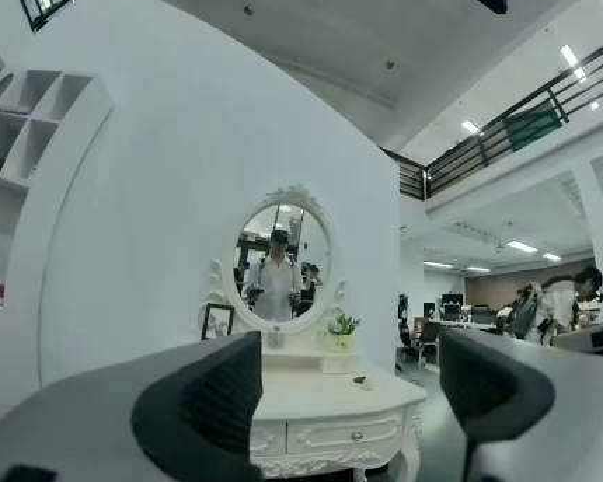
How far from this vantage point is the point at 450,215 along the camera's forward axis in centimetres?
286.9

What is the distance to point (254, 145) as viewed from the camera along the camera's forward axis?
1148mm

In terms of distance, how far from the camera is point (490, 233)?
3500 mm

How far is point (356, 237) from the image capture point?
1.17m

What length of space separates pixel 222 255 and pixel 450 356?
3.292 ft

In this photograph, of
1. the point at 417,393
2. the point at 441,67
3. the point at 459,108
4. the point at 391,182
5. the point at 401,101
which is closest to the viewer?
the point at 417,393

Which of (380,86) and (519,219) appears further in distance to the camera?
(380,86)

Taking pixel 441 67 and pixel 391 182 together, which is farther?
pixel 441 67

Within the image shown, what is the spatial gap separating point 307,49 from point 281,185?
4.52 meters

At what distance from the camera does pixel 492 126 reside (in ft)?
7.45

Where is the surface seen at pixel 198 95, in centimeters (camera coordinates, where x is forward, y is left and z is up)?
(114.4, 68.4, 87.1)

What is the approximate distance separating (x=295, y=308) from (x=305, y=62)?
517.9cm

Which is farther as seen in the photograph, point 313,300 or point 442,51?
point 442,51

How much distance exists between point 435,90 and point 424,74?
17.84 inches

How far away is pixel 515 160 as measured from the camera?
1.74 meters

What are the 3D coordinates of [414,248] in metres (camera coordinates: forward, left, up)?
(4.869, -2.850, -0.231)

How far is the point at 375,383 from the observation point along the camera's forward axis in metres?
0.73

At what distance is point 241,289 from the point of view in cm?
99.6

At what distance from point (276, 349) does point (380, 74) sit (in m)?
5.27

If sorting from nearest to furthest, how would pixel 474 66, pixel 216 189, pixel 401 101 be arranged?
pixel 216 189
pixel 474 66
pixel 401 101

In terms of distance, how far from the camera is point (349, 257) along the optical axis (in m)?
1.13

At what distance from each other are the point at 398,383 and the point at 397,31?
5084 millimetres

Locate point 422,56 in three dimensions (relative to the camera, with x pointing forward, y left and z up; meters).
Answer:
(2.854, -2.200, 3.730)
